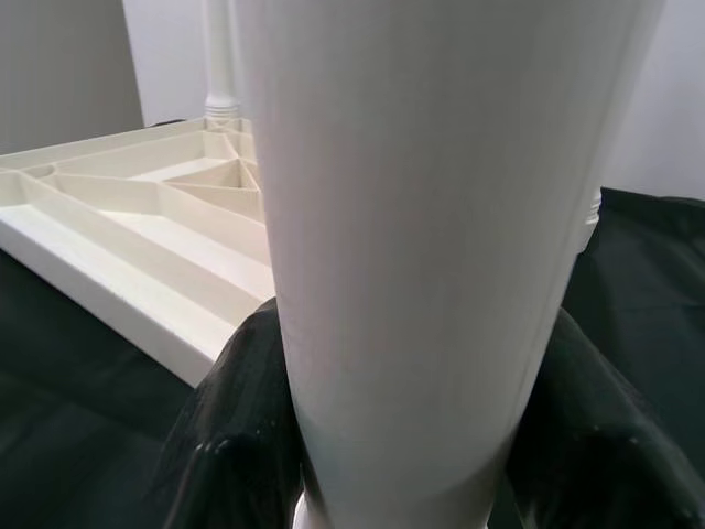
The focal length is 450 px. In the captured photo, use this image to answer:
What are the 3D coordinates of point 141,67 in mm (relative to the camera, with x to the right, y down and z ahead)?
(-376, -335, 784)

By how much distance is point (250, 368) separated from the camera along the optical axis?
0.202ft

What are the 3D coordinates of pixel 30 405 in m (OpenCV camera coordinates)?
(-0.156, 0.072, 0.213)

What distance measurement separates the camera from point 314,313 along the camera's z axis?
0.05 meters

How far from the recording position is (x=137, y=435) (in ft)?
0.66

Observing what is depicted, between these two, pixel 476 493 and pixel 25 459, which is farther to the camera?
pixel 25 459

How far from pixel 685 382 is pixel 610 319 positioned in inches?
2.60

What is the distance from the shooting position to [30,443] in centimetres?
19.4

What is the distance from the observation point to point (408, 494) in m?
0.06

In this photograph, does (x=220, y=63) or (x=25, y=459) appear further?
(x=220, y=63)

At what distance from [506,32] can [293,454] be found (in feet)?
0.19

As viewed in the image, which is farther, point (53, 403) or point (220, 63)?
point (220, 63)

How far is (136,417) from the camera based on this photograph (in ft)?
0.69

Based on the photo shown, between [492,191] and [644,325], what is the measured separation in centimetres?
32.9

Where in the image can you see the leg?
(429, 222)

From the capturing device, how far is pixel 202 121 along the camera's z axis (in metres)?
0.61

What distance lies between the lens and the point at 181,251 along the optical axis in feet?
1.11
